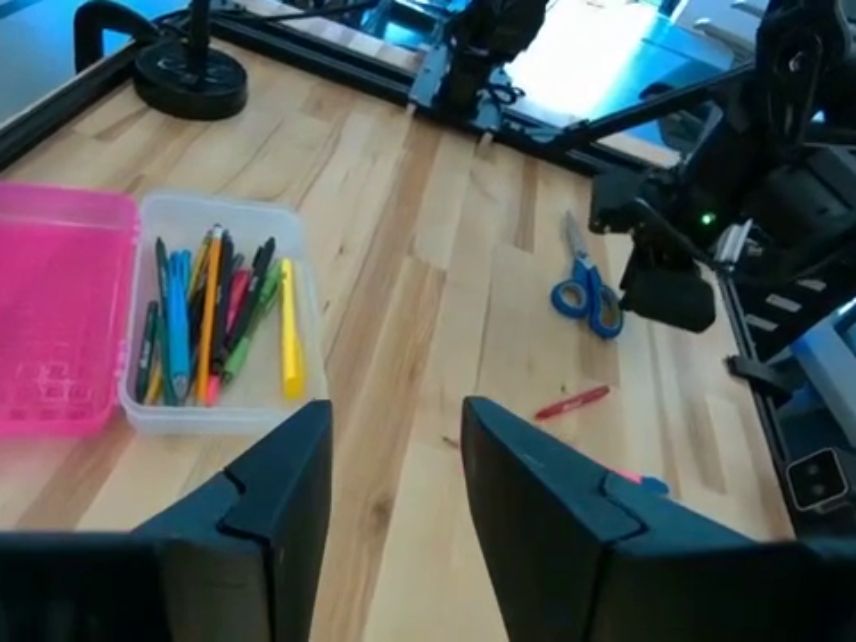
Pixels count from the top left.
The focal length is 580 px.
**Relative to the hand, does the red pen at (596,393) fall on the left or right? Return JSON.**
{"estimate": "right"}

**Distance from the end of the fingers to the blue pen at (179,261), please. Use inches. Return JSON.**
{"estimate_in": 15.0}

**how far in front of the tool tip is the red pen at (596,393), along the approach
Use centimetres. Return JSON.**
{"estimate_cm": 35.3}

